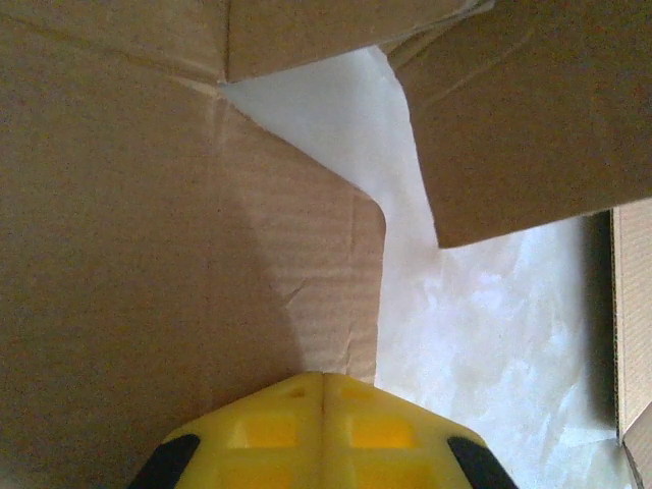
<question>Estimate how far from the lens point (167, 163) is. [centimetres]</question>
<answer>That's 7.7cm.</answer>
<question>how far is point (43, 241) from point (36, 66) in real life
[centimetres]</question>
<answer>approx 2.9cm</answer>
<question>camera distance: point (555, 400) less than point (263, 70)? Reply YES or NO.</question>
<answer>NO</answer>
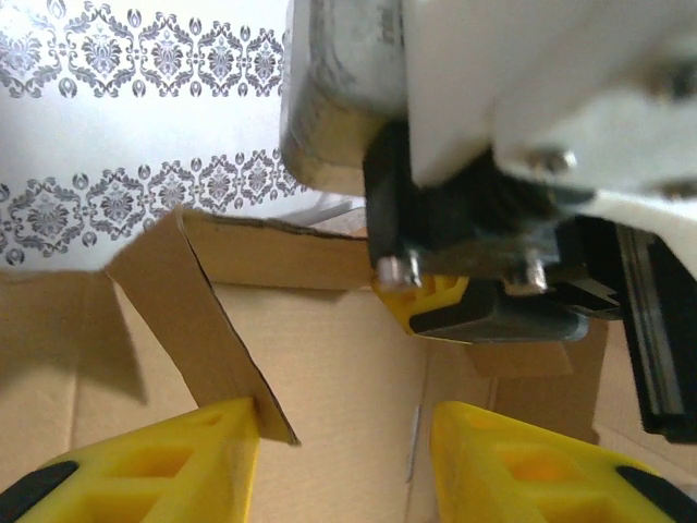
<question>Estimate how far from the lens point (239, 429) is. [centimetres]</question>
<answer>That's 8.0cm.</answer>
<question>how far is point (246, 170) from point (224, 113) in real life
[centimetres]</question>
<answer>approx 7.6cm</answer>
<question>camera distance: point (211, 155) less than point (107, 203)? Reply YES or NO.</question>
<answer>NO</answer>
